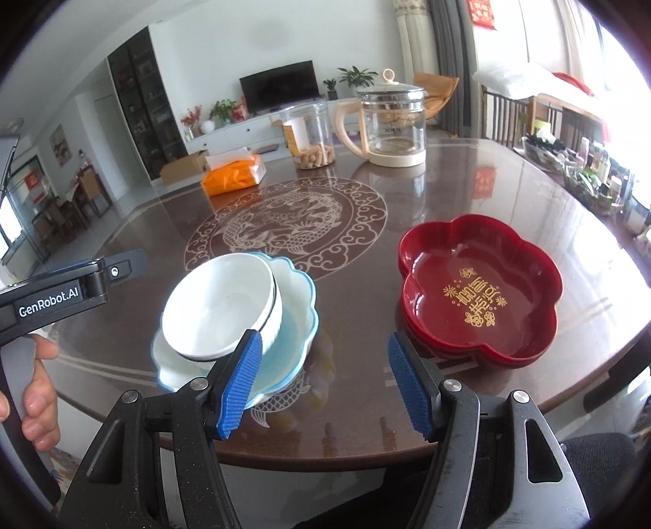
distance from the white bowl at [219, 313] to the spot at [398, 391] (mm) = 181
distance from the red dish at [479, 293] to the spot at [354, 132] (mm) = 2388
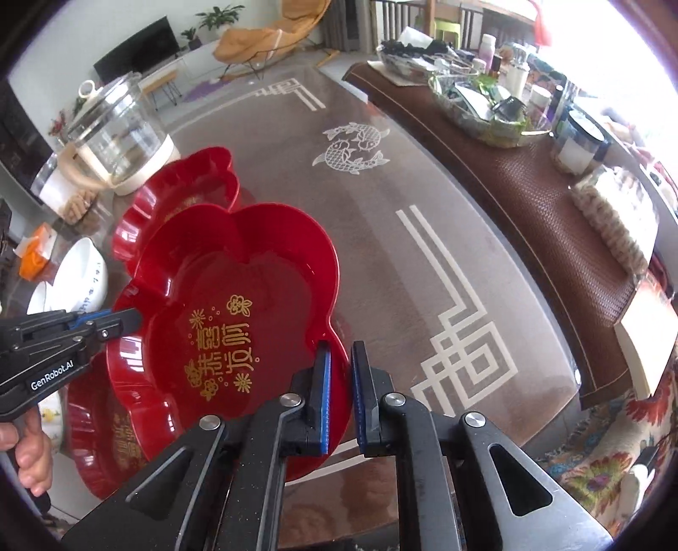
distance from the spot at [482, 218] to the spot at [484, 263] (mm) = 52
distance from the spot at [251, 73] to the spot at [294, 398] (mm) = 2205
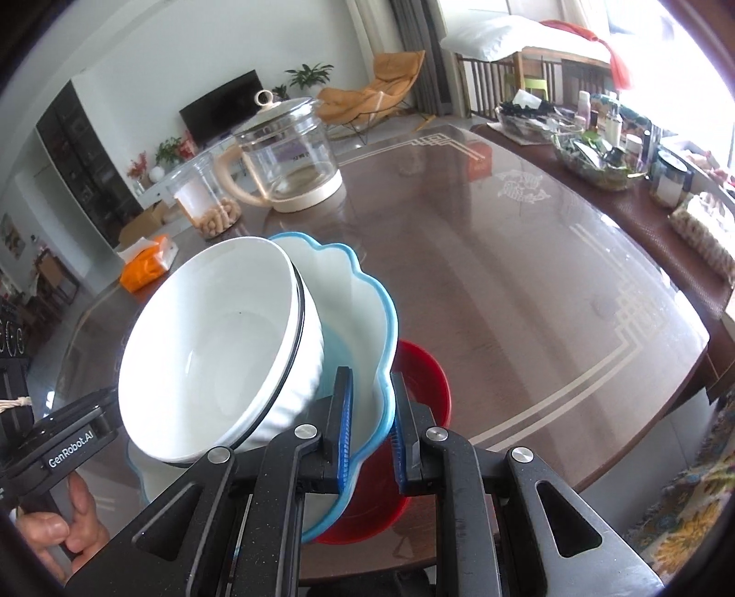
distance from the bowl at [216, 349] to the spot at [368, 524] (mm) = 133
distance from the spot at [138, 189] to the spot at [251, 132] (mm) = 3060
